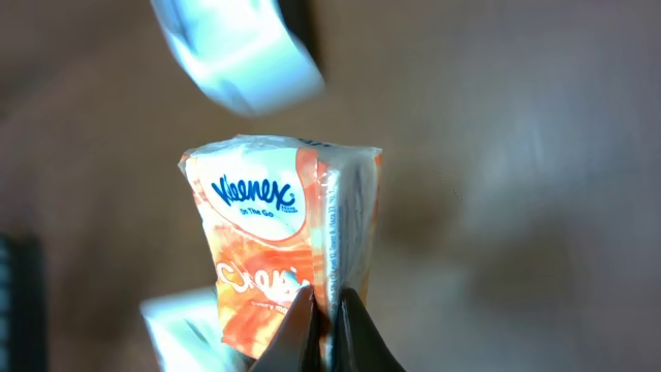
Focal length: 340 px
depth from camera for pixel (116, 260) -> It's about 16 in away.
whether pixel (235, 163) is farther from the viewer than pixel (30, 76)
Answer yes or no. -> No
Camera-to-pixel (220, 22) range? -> 9 in or so.
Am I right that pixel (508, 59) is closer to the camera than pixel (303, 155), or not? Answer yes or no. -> No
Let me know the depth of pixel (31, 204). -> Depth: 21 in.
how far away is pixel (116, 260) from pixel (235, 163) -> About 15 in.
